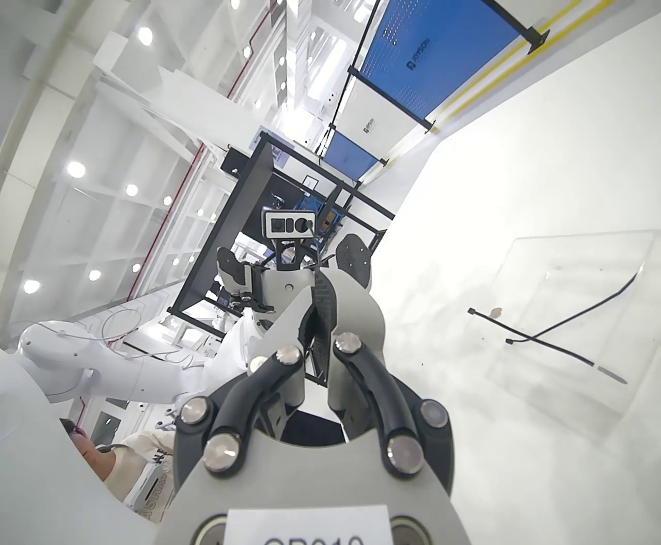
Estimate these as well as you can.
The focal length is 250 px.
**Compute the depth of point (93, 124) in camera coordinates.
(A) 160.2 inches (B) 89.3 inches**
B

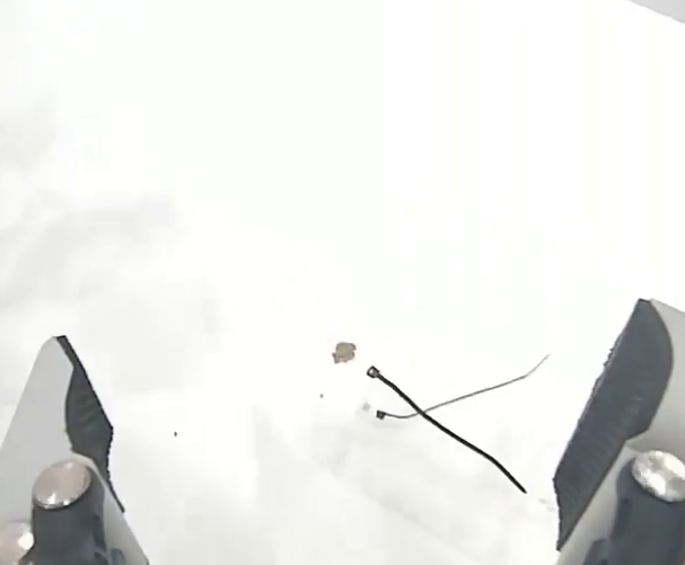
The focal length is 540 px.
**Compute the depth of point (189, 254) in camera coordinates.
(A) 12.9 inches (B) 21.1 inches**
A

